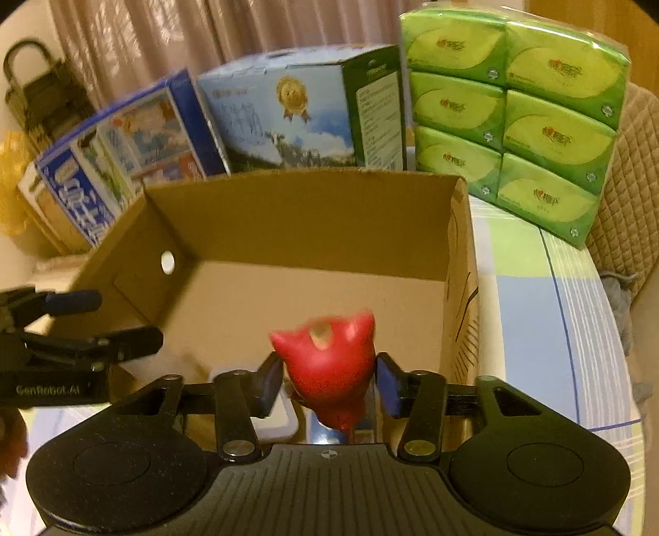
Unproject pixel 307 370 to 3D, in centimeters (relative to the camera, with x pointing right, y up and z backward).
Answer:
(-0.9, -3.3, -11.6)

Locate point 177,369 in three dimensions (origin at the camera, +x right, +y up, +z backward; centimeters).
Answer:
(-16.5, -9.1, -29.5)

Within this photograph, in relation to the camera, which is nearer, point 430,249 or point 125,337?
point 125,337

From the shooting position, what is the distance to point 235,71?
0.307 m

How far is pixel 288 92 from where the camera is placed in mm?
289

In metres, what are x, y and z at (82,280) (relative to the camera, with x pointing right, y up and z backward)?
(-0.243, 0.004, -0.229)

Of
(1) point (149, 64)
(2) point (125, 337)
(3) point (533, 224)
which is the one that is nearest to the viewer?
(2) point (125, 337)

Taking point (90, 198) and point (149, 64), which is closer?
point (90, 198)

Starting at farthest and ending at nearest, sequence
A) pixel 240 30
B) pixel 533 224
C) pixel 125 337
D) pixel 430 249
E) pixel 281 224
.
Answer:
1. pixel 240 30
2. pixel 533 224
3. pixel 281 224
4. pixel 430 249
5. pixel 125 337

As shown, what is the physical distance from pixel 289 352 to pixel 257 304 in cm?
21.8

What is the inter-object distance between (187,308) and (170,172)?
19.8 centimetres

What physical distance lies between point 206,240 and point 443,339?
0.282 meters

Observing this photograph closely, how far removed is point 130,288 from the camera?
0.292m

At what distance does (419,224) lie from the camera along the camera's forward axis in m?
0.250

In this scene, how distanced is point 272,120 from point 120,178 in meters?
0.244

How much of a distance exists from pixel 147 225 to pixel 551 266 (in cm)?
47.2

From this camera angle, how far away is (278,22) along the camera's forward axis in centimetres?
90.1

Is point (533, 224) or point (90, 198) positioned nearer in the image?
point (533, 224)

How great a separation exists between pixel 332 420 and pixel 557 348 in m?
0.245

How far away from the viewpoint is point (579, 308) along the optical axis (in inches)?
9.88

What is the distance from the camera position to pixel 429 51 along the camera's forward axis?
0.267 meters

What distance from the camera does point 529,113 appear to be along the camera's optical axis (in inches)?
9.32

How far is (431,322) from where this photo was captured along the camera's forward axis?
11.05 inches
